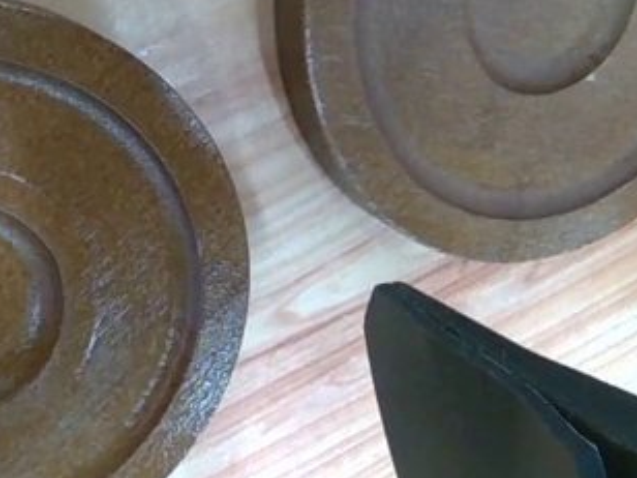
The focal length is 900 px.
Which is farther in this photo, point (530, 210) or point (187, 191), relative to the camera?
point (530, 210)

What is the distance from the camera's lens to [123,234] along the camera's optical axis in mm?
155

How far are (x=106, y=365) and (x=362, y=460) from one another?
7.4cm

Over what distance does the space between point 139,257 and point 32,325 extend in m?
0.023

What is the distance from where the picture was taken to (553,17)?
0.185 m

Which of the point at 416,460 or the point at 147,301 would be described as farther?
the point at 147,301

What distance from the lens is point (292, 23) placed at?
0.517 ft

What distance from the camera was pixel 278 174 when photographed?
0.175m

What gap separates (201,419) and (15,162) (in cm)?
6.5

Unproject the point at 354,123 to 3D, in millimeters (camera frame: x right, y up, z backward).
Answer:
(6, 21, -167)

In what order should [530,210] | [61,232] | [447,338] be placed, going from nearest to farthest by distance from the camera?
[447,338] < [61,232] < [530,210]

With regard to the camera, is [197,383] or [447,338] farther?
[197,383]

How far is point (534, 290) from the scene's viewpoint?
217 mm

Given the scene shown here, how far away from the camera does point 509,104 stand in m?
0.186

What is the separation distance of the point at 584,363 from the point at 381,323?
0.104m

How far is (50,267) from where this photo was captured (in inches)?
5.94

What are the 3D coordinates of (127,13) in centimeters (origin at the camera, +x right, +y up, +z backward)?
(-3.3, 3.9, -14.9)

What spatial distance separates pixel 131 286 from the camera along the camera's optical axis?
15.9cm

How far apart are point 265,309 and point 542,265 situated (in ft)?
0.221

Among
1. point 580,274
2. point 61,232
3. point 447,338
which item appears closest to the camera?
point 447,338

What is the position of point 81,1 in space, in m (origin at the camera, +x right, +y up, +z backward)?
(-0.040, 0.040, -0.145)

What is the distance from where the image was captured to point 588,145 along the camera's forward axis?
19.8 cm

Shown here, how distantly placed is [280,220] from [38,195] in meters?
0.052
